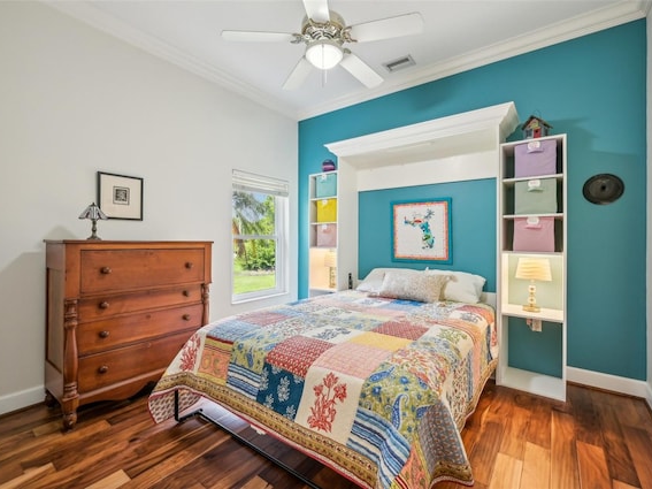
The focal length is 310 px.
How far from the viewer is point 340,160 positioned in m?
3.54

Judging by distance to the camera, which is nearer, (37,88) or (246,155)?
(37,88)

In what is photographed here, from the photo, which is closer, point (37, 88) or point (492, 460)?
point (492, 460)

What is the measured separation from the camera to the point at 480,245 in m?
2.95

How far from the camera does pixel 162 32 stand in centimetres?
269

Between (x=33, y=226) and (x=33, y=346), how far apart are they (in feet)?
2.80

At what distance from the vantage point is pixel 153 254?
2.34 metres

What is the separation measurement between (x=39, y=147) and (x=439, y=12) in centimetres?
309

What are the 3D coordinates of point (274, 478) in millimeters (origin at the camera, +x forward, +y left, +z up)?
(1551, 254, -1156)

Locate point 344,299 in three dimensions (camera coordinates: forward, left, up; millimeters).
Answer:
(2828, -171, -502)

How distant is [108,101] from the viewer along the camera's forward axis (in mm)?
2567

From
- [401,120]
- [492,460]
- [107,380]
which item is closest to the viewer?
[492,460]

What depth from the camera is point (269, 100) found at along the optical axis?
383cm

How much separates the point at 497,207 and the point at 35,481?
3.33 metres

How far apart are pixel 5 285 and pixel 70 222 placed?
55cm

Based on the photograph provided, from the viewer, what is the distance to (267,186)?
3.90 meters

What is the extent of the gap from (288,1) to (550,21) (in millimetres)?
2087

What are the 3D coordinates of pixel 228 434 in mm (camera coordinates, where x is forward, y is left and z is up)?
(1902, 588, -1148)

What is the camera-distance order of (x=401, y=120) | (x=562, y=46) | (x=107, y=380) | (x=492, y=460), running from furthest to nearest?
(x=401, y=120) > (x=562, y=46) > (x=107, y=380) > (x=492, y=460)

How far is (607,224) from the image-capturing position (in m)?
2.36

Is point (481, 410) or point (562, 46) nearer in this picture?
point (481, 410)

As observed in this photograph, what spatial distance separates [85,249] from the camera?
79.1 inches

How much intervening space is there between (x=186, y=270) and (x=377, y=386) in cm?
189
